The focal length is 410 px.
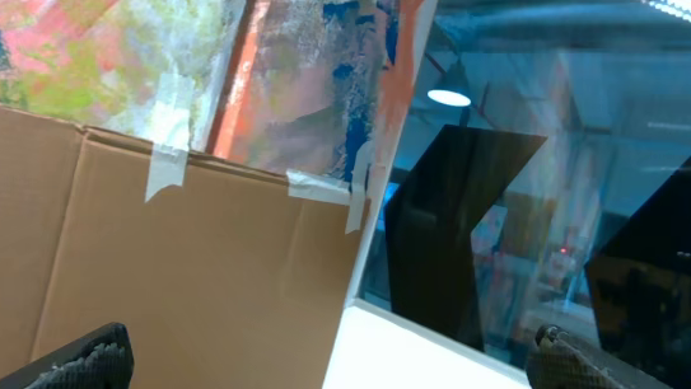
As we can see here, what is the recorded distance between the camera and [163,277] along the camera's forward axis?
54.3 cm

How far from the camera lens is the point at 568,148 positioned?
746mm

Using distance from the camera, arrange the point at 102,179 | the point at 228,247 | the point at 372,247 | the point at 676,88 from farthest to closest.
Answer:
the point at 372,247 → the point at 676,88 → the point at 228,247 → the point at 102,179

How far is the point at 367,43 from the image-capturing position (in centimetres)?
79.0

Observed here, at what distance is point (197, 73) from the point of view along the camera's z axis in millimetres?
529

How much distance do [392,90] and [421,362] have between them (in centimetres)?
56.3

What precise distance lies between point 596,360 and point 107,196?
504 mm

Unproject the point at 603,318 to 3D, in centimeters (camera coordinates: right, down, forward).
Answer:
(41.8, 20.2, 68.0)

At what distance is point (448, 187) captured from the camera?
0.870 m

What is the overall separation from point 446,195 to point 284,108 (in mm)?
397

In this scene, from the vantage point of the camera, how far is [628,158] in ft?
2.273

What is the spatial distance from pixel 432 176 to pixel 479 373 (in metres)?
0.396

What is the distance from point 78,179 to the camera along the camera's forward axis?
1.427ft

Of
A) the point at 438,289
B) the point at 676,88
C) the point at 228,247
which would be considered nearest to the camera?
the point at 228,247

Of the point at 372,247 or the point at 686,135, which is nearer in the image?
the point at 686,135

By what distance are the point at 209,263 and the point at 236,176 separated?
13.5 cm

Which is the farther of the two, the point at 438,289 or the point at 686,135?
the point at 438,289

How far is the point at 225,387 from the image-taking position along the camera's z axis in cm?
67.8

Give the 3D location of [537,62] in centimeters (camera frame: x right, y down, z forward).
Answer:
(36.1, -24.8, 79.6)

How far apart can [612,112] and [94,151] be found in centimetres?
78.1

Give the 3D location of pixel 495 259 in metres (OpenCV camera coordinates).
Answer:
(0.284, 0.125, 0.795)

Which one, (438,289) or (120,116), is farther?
(438,289)

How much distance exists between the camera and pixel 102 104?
44.6cm
